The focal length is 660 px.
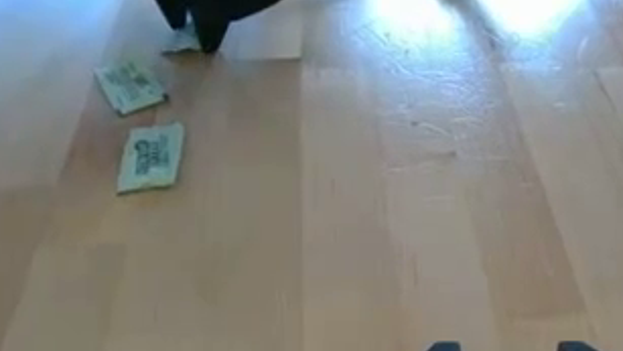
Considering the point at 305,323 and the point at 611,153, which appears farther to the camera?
the point at 611,153

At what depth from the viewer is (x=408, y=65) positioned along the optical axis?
482mm

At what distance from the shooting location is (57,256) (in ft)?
1.216

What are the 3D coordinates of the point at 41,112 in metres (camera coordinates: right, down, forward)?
(-0.172, -0.039, 0.471)

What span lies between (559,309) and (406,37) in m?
0.268

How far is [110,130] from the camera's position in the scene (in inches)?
17.73

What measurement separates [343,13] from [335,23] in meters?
0.018

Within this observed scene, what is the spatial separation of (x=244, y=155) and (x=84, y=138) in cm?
10.3

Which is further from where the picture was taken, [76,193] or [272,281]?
[76,193]

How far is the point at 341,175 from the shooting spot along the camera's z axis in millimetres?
401

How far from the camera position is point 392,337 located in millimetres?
309

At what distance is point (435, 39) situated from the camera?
0.506m

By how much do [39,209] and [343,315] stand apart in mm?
189

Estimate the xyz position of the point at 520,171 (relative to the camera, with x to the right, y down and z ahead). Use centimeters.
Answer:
(12.7, -0.3, 38.9)

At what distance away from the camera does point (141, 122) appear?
454 millimetres

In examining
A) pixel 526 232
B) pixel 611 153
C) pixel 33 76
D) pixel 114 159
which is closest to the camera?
pixel 526 232

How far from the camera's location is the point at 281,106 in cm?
45.7

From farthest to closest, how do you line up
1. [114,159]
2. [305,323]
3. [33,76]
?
[33,76] > [114,159] > [305,323]

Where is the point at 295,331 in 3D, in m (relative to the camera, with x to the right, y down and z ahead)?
(-0.007, 0.076, 0.318)

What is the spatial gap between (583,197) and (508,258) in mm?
69

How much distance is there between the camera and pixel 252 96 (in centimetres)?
46.7

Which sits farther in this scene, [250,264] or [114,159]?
[114,159]

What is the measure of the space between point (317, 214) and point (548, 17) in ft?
0.919
